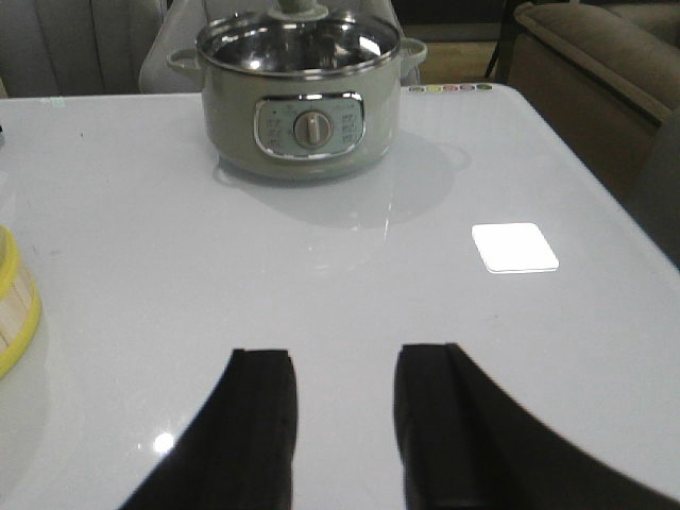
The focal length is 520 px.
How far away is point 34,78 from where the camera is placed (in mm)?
1376

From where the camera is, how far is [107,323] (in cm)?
45.1

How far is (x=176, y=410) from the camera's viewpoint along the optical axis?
0.385 meters

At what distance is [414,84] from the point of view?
88.7 centimetres

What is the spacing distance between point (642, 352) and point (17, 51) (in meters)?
1.488

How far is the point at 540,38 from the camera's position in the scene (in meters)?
1.495

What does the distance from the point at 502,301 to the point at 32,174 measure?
0.558m

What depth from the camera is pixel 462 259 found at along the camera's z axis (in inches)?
20.38

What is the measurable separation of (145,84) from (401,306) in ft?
2.056

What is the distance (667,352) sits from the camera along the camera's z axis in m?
0.432

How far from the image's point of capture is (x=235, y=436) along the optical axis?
8.2cm

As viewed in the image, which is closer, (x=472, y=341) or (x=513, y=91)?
(x=472, y=341)

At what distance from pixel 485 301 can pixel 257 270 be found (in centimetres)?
21.4

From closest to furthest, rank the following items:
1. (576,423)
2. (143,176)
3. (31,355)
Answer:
(576,423) < (31,355) < (143,176)

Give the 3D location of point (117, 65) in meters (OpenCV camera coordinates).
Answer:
(-0.563, -0.456, 1.357)

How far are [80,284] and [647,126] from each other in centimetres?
110.8

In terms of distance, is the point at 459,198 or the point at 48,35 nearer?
the point at 459,198

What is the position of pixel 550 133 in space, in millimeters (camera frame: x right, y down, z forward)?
(299, -152, 733)

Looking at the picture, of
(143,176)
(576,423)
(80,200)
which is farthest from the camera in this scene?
(143,176)

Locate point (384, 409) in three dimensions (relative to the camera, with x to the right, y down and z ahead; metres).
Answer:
(0.035, 0.122, 0.383)

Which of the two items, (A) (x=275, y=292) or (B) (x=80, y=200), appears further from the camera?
(B) (x=80, y=200)

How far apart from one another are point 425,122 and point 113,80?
3.223 feet

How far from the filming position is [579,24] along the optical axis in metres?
1.366
